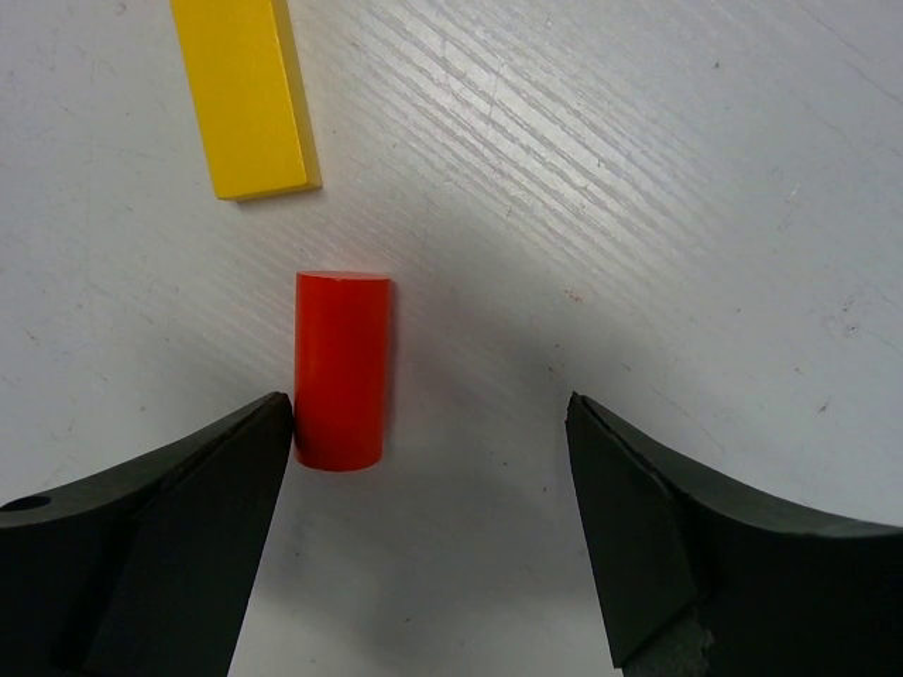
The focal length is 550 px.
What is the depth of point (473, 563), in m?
0.170
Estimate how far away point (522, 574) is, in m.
0.170
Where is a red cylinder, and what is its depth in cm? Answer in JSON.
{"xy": [343, 316], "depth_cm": 13.7}
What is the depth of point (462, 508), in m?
0.166
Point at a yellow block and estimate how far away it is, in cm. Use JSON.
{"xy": [240, 55], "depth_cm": 13.2}
